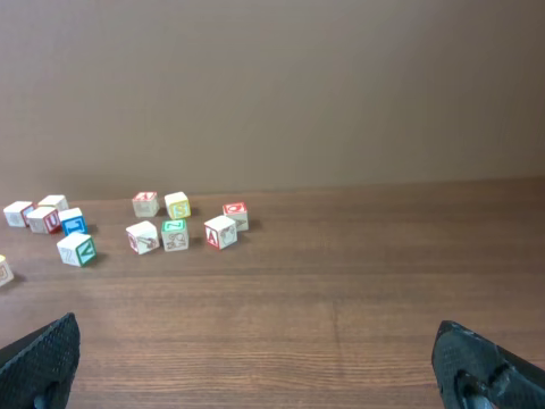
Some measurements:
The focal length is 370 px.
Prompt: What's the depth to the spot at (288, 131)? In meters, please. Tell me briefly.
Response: 0.59m.

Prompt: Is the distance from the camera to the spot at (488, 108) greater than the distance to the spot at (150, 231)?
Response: Yes.

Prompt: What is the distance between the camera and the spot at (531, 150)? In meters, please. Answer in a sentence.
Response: That's 0.61m.

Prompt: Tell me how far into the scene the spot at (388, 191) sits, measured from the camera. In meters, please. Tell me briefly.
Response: 0.61m from the camera.

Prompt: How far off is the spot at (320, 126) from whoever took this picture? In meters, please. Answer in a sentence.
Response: The spot at (320, 126) sits about 0.59m away.

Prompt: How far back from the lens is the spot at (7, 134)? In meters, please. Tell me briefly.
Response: Approximately 0.57m.

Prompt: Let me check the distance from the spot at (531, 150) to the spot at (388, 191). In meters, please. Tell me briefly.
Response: Around 0.24m, point to point.

